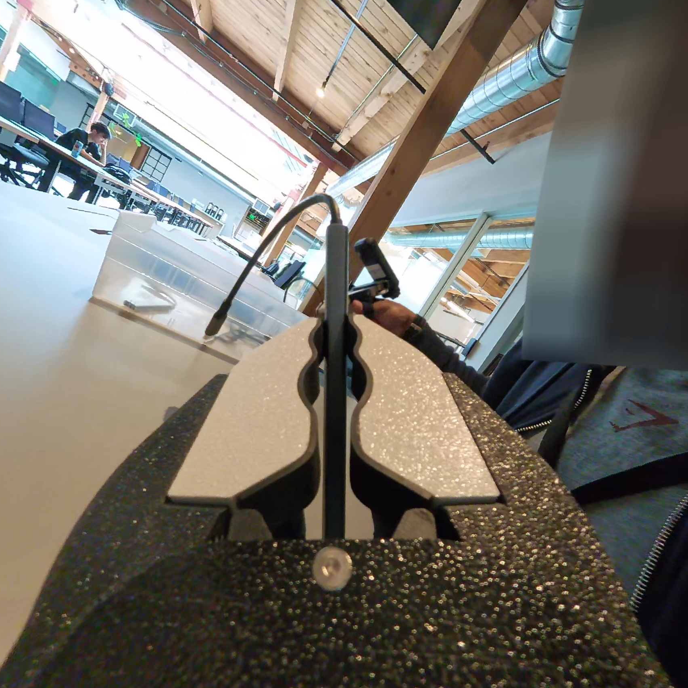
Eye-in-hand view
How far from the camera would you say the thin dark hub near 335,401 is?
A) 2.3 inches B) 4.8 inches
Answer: B) 4.8 inches
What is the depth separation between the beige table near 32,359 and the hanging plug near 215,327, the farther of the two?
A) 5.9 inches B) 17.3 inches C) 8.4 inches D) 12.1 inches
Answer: A) 5.9 inches
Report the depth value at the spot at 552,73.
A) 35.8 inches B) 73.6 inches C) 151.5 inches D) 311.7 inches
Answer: B) 73.6 inches
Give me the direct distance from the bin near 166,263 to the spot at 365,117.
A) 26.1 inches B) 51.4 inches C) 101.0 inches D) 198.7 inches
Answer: D) 198.7 inches
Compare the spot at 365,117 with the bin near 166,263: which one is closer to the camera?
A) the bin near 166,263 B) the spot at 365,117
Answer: A) the bin near 166,263
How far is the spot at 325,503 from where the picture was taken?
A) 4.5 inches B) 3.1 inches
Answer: A) 4.5 inches
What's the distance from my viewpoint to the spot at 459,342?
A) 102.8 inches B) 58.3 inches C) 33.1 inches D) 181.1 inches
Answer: D) 181.1 inches
